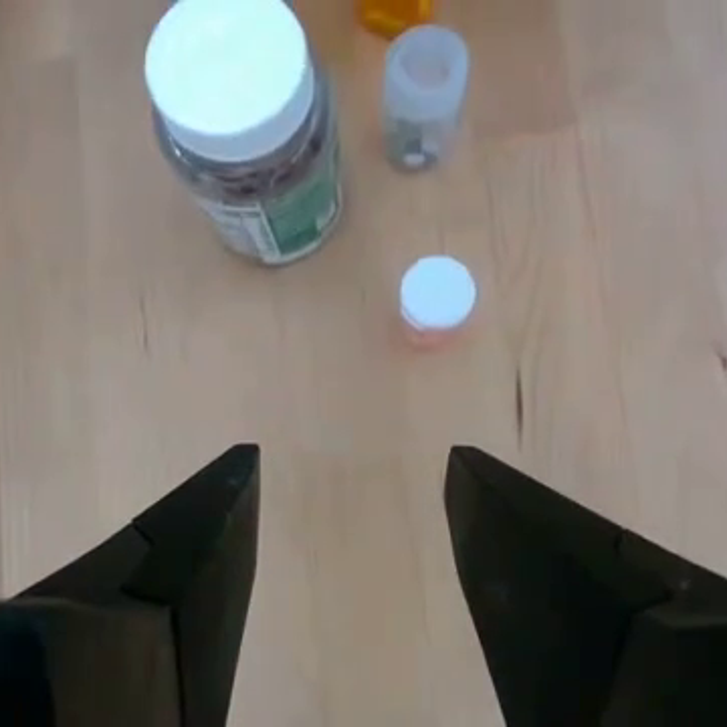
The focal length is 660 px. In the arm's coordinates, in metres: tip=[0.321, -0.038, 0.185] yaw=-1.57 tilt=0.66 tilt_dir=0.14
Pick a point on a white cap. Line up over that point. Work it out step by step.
White cap: pixel (229, 57)
Where the gripper would land: (366, 540)
Gap right in the image ≈ -0.034 m
Gap up in the image ≈ 0.131 m
Image right, in the arm's axes = (cos(yaw), sin(yaw)) = (cos(-1.57), sin(-1.57)) = (0.001, -1.000)
Image up, in the arm's axes = (-sin(yaw), cos(yaw)) = (1.000, 0.001)
Move = gap right × image right + gap up × image up = -0.034 × (0.001, -1.000) + 0.131 × (1.000, 0.001) = (0.131, 0.034) m
Target = tip + move = (0.321, -0.038) + (0.131, 0.034) = (0.452, -0.004) m
Distance to move = √(0.131² + 0.034²) = 0.135 m
Lined up before moving (within 0.02 m)? 0.135 ≥ 0.02, so no
